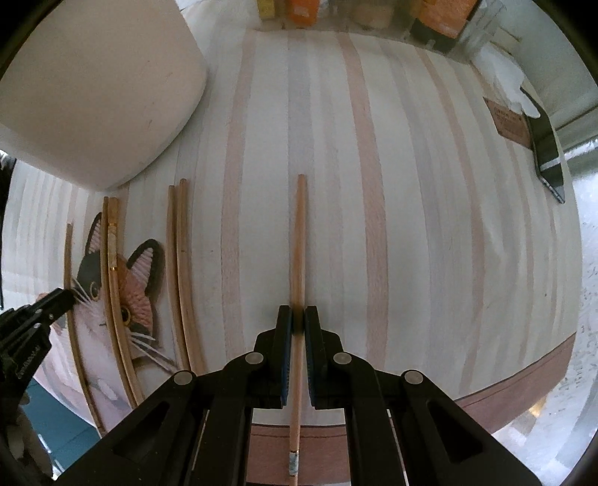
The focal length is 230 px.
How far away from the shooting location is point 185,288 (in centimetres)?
11.9

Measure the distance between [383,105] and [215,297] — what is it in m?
0.160

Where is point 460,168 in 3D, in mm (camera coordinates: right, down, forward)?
(112, -60, 122)

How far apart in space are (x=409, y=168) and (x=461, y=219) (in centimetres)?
4.8

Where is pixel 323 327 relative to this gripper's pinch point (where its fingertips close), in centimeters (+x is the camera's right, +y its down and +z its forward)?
(1.2, 0.3, -1.0)

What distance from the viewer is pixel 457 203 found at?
4.78 inches

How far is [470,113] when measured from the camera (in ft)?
0.408

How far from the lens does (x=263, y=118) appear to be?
4.85 inches

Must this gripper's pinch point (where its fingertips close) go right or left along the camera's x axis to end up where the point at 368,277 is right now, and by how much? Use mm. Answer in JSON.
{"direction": "right", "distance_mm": 37}

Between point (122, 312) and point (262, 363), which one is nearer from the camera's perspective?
point (262, 363)

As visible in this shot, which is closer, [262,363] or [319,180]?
[262,363]

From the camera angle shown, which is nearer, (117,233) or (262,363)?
(262,363)

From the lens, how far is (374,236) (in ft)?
0.395

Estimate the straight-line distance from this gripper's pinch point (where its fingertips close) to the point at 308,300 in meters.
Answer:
0.016

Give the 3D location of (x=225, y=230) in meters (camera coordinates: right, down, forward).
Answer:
(-0.039, -0.013, 0.121)

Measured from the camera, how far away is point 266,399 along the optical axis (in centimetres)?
6.1

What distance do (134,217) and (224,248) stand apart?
71 mm

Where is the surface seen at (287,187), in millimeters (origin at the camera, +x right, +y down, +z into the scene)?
(-6, -36, 121)

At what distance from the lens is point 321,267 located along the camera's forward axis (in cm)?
12.0

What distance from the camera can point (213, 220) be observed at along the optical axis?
0.121 metres

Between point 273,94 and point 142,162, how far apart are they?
0.323 feet

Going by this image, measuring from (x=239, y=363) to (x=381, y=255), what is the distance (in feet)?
0.294

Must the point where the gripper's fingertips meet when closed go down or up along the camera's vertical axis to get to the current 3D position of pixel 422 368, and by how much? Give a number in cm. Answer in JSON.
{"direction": "down", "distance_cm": 3.6}

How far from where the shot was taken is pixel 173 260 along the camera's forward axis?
0.121 m

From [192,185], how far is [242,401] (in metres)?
0.116
